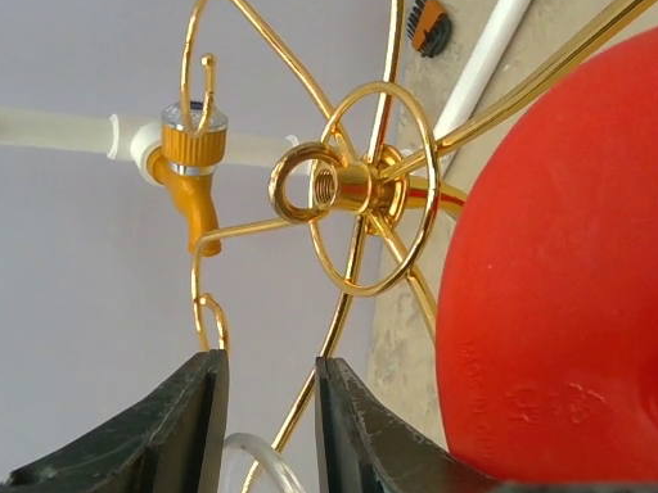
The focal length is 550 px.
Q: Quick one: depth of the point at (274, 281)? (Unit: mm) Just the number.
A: 590
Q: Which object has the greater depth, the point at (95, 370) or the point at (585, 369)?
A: point at (95, 370)
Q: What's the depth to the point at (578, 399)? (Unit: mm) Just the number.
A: 93
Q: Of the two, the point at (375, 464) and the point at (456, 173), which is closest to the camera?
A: point at (375, 464)
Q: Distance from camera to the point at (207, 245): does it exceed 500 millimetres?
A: no
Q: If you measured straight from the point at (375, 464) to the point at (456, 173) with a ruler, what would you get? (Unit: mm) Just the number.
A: 506
